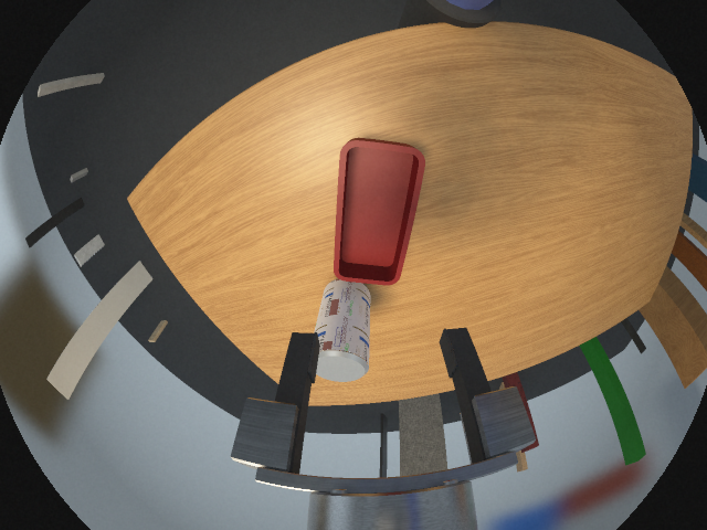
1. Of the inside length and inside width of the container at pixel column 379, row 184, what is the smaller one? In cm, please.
6.4
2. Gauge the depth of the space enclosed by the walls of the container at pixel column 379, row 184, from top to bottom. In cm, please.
3.0
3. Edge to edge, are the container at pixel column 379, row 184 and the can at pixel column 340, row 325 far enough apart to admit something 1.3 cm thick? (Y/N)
Y
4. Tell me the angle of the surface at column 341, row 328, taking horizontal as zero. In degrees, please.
90
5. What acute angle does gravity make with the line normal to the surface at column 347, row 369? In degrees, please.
0
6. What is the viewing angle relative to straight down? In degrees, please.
35
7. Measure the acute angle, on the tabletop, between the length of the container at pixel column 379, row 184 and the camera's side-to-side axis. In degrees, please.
85
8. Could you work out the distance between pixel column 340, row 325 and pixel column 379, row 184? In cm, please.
15.2
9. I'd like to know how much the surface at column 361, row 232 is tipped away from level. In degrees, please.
0
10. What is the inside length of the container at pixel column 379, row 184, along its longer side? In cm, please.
14.3
